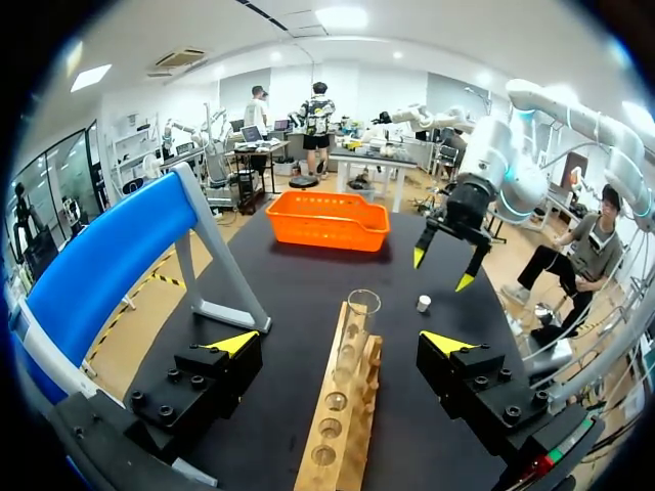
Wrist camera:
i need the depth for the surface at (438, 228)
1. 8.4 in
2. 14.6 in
2
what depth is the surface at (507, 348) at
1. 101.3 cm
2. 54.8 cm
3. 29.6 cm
3
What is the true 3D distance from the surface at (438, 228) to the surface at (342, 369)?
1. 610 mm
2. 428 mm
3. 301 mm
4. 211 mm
3
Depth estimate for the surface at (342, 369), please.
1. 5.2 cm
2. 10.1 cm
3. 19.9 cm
3
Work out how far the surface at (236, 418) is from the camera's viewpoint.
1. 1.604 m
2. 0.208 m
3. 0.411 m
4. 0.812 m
2
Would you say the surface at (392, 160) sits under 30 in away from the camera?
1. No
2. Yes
1
